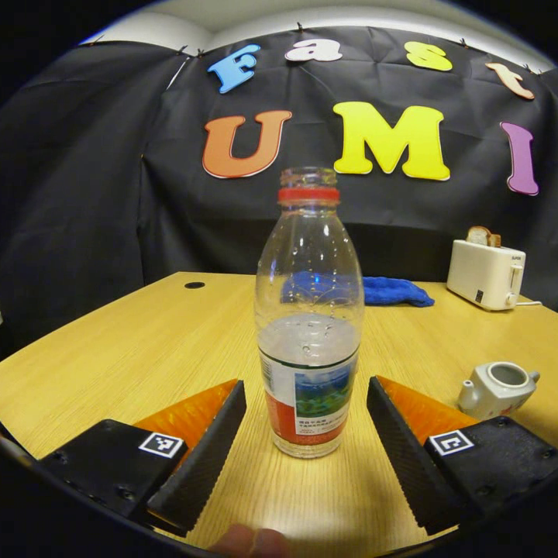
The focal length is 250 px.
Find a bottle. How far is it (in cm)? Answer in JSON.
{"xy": [309, 277], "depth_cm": 10.3}
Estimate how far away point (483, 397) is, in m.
0.142
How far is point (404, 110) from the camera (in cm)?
52.4
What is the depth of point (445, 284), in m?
0.637
